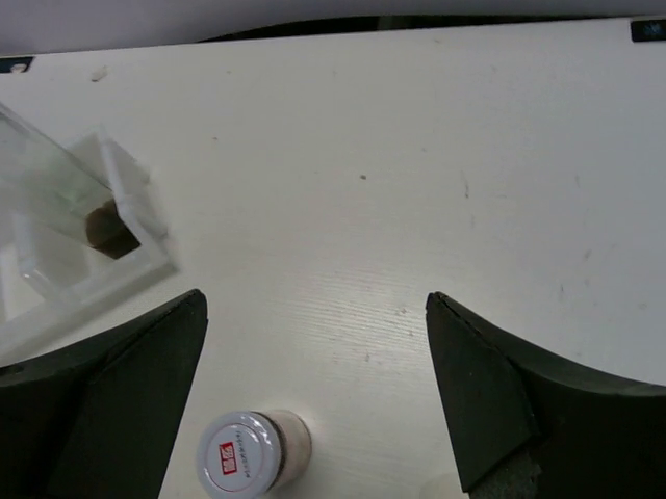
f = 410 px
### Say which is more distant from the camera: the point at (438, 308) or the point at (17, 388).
The point at (438, 308).

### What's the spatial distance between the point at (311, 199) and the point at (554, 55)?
Approx. 319 mm.

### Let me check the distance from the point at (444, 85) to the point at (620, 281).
Approx. 280 mm.

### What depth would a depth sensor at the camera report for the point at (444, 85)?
Approx. 475 mm.

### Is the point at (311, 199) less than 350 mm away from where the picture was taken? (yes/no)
No.

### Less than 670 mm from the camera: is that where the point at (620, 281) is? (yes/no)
Yes.

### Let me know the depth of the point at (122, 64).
Approx. 621 mm.

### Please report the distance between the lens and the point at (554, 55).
Approx. 456 mm.

